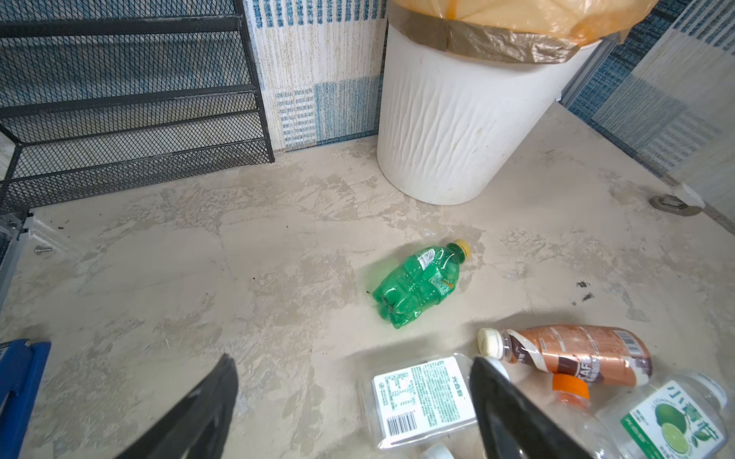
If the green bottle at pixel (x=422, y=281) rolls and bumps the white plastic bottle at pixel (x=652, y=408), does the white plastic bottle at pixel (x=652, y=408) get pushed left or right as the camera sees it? right
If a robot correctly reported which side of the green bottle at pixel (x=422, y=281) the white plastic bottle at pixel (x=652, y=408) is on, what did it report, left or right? right
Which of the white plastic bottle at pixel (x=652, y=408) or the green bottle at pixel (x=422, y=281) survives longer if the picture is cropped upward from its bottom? the green bottle
